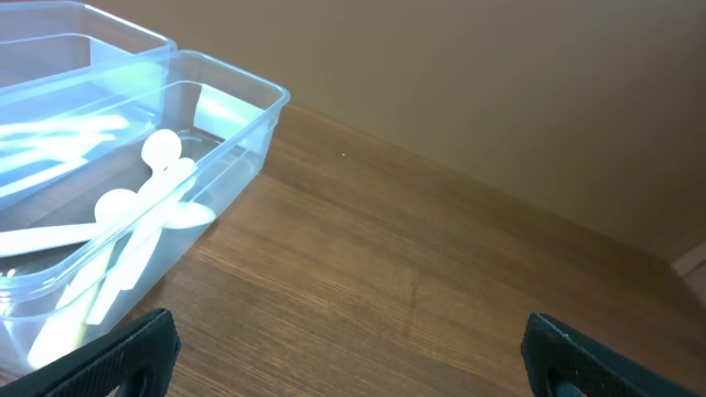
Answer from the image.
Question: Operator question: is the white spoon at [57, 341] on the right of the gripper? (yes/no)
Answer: No.

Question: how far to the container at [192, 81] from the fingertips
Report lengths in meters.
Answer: 0.396 m.

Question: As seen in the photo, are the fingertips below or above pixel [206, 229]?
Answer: Below.

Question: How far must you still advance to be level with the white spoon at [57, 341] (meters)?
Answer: 0.078 m.

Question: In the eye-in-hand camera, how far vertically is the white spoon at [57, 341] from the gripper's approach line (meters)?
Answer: Down 0.089 m.

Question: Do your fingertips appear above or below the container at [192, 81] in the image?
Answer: Below.

